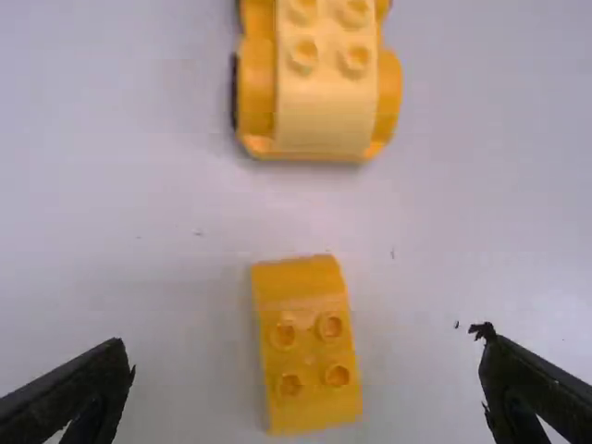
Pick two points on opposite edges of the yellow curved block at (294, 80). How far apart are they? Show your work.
Real size ≈ 5.5 cm
Edges: (236, 80), (401, 80)
Size in pixels = 401 − 236 = 165 px
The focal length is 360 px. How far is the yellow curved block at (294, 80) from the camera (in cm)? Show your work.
Depth = focal length × real size / size in pixels = 360 × 5.5 / 165 = 12.0 cm
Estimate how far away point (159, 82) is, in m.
0.140
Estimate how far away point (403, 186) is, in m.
0.153
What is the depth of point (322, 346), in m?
0.119
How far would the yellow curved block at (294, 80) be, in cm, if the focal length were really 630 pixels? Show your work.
Depth = focal length × real size / size in pixels = 630 × 5.5 / 165 = 21.0 cm
